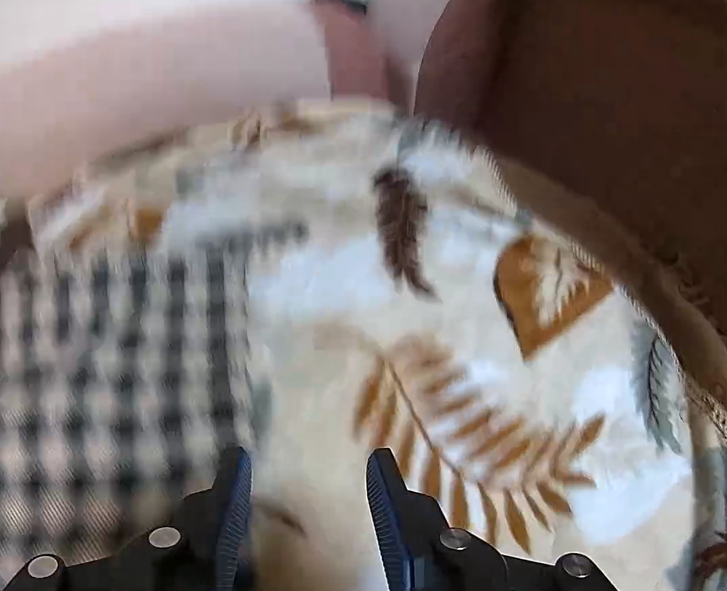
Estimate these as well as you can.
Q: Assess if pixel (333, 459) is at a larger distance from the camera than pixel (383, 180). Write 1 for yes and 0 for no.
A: 0
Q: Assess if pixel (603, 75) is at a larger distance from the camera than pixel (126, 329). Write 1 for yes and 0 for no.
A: 1
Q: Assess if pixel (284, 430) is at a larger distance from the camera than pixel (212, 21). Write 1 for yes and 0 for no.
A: 0
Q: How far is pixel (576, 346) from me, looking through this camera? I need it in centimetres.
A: approx. 28.4 cm
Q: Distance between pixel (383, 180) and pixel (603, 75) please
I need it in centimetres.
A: approx. 33.2 cm
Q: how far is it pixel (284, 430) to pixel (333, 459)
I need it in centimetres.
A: approx. 3.1 cm
